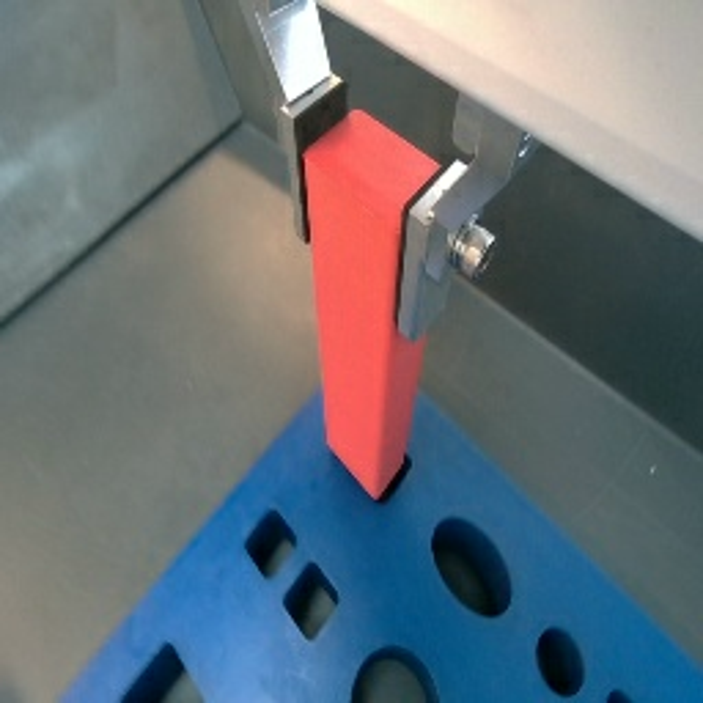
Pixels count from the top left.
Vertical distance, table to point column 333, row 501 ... 4.8 cm.
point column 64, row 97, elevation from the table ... 6.6 cm.
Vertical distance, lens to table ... 28.5 cm.
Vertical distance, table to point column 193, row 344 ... 0.0 cm.
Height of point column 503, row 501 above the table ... 4.9 cm.
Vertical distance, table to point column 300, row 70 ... 21.8 cm.
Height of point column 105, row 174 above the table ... 2.5 cm.
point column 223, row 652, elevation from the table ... 4.8 cm.
